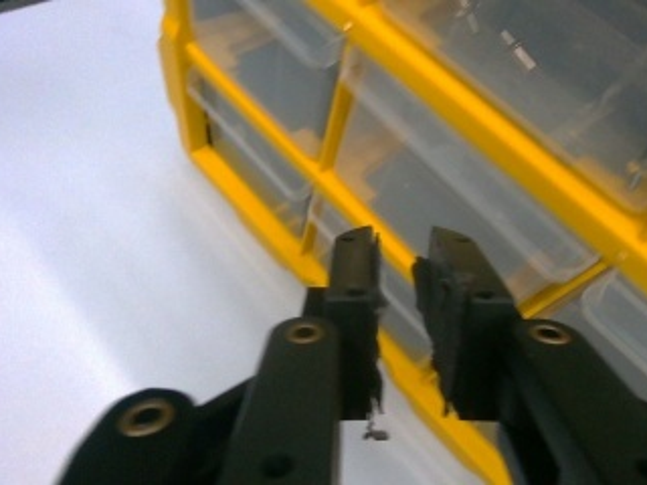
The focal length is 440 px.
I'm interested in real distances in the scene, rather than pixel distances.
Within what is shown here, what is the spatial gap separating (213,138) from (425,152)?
223 mm

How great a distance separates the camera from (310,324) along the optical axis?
7.4cm

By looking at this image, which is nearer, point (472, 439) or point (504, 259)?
point (504, 259)

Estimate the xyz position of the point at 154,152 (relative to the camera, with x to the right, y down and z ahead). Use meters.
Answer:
(-0.139, -0.075, 0.375)

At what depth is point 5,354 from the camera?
285 mm

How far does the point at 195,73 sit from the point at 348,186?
0.130m

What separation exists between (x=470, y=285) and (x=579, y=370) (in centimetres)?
2.3

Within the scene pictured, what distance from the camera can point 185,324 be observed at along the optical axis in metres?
0.309

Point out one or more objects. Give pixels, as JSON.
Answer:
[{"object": "clear drawer", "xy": [455, 203]}]

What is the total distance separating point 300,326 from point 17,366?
285 mm

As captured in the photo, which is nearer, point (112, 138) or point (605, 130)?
point (605, 130)

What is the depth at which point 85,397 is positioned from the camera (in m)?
0.280

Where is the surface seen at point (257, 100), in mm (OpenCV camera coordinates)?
(-36, -80, 250)

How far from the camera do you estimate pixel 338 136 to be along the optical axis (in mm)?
214

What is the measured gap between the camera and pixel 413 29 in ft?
0.487

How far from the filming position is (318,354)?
0.218ft

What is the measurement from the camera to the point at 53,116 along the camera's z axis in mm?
379

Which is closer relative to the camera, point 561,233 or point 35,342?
point 561,233
